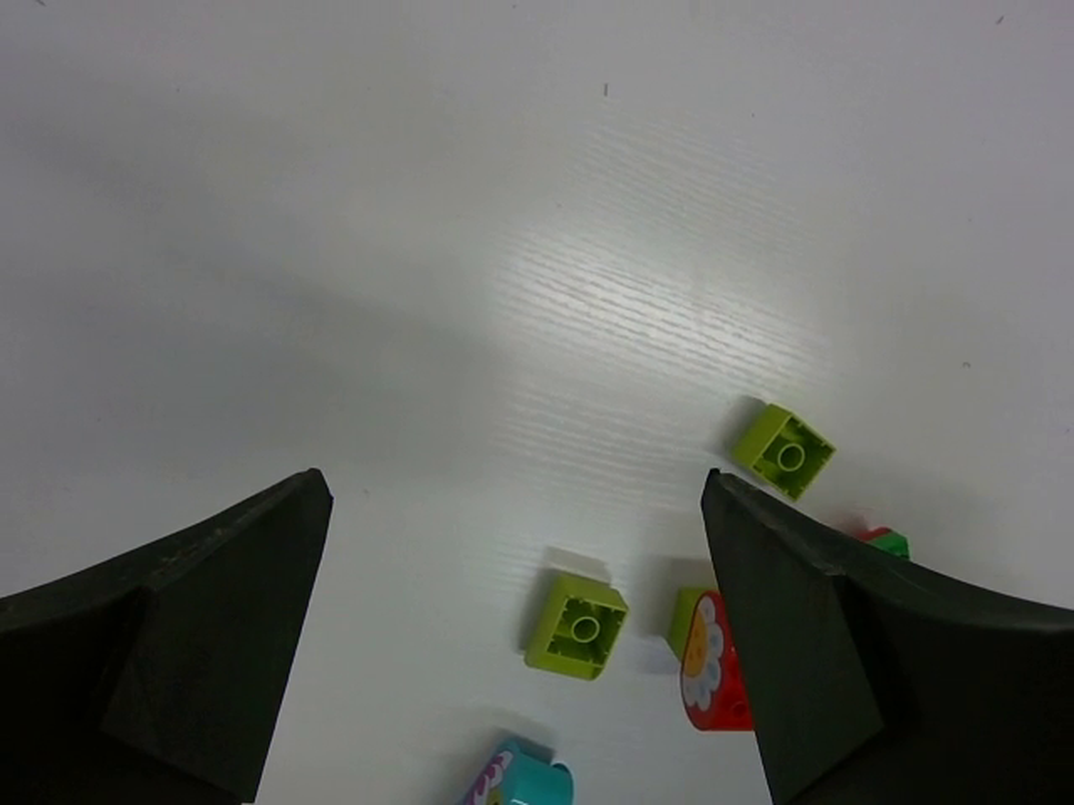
Before I do anything, I need to know how wide the small green brick at (583,616) is. (in centimeters) -> 3.5 cm
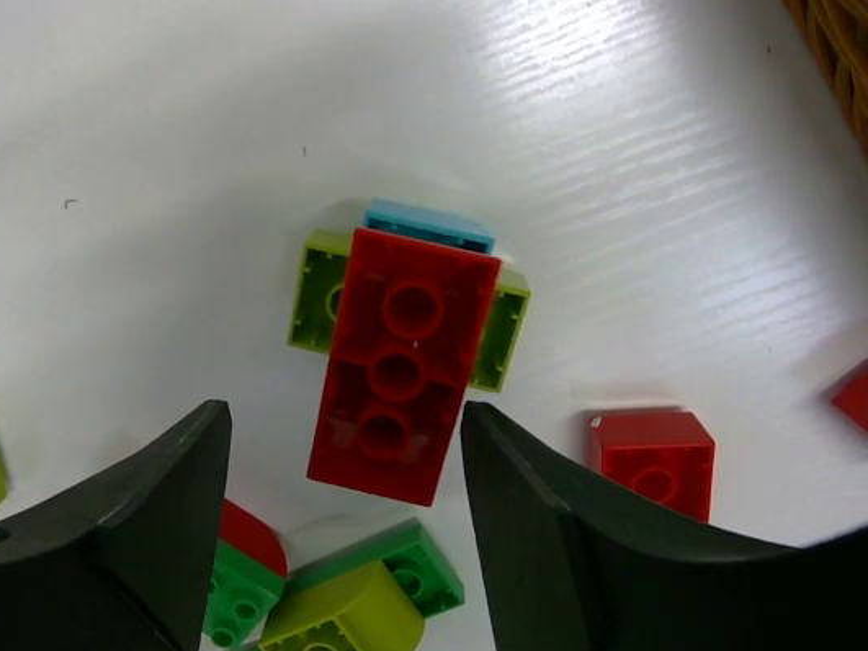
Before I do anything, I need to know how wide the red lego at (416,296) is. (in centimeters) -> 3.1 cm
